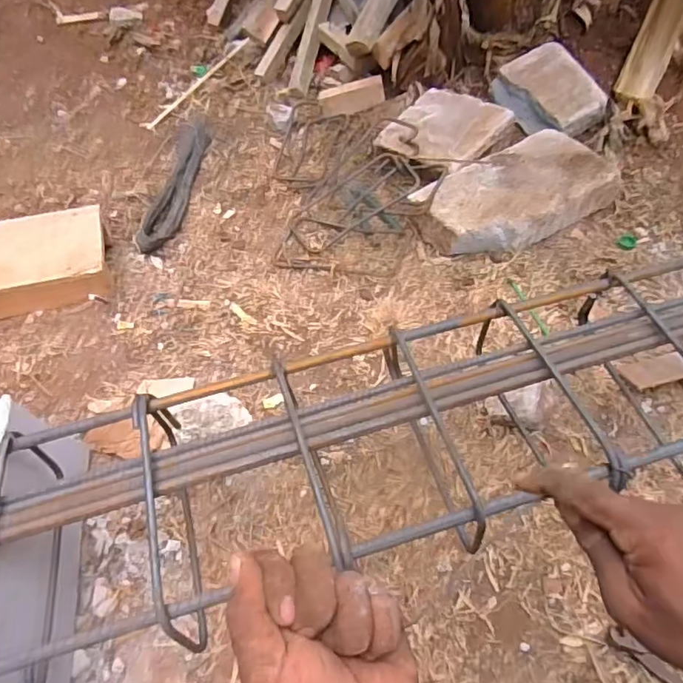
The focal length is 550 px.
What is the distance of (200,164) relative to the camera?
127.2cm

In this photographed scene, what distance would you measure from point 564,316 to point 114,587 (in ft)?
2.53

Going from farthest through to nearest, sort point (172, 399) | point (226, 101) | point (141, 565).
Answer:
point (226, 101)
point (141, 565)
point (172, 399)

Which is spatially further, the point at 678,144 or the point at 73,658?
the point at 678,144

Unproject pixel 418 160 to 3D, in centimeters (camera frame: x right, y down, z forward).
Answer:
(15.6, -36.5, 111.9)

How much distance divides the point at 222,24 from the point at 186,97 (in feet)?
1.17

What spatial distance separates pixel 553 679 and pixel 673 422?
41.3 centimetres

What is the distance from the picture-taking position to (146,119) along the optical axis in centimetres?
145.2

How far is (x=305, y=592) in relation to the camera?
26.9 cm

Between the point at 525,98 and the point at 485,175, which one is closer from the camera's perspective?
the point at 485,175

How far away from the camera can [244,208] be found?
3.844 ft

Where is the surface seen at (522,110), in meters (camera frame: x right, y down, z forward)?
(0.394, -0.502, 1.206)

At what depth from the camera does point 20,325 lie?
38.44 inches

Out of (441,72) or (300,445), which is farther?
(441,72)

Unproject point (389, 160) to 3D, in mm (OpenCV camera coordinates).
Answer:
(97, -362, 1113)

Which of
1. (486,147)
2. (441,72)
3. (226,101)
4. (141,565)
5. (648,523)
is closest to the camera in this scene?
(648,523)

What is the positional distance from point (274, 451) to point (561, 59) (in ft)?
3.60

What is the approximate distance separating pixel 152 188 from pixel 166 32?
77.9 centimetres

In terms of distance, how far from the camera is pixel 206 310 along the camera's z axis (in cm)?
98.5

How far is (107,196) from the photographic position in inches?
48.52

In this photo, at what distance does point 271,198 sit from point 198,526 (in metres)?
0.73

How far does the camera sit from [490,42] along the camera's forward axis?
4.208 ft

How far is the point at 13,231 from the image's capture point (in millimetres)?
1022
